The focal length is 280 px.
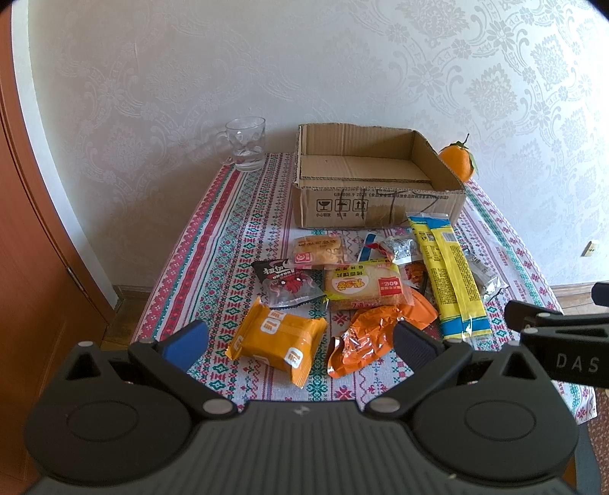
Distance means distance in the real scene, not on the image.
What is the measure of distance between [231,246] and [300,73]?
371 mm

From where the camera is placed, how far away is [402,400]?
0.199 feet

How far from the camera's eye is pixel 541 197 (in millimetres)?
626

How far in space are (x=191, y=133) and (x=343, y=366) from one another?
565 millimetres

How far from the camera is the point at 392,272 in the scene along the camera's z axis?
0.299 metres

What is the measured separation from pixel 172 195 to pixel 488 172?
0.823m

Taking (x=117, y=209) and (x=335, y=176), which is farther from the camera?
(x=117, y=209)

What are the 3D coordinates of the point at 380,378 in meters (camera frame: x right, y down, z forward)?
(0.074, 0.116, 0.242)

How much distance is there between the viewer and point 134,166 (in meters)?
0.604

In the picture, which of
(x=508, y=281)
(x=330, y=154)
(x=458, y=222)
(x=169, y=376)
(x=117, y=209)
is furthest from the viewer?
(x=117, y=209)

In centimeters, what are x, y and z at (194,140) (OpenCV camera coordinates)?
(-24.0, -25.9, 57.1)

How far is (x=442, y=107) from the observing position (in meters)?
0.504

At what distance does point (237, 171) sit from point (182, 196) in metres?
0.212

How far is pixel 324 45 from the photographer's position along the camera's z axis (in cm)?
43.6

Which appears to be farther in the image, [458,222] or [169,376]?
[458,222]

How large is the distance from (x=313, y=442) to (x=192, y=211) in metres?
0.730

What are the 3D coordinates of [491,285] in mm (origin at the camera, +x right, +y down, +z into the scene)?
(242, 38, 301)

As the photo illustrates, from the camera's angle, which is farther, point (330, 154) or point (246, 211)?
point (330, 154)

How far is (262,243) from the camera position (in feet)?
1.255

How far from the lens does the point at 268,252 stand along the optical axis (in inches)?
14.72

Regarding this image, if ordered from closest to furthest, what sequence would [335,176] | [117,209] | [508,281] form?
1. [508,281]
2. [335,176]
3. [117,209]

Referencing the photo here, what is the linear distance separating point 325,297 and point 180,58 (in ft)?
1.787

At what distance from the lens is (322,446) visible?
4.7 centimetres
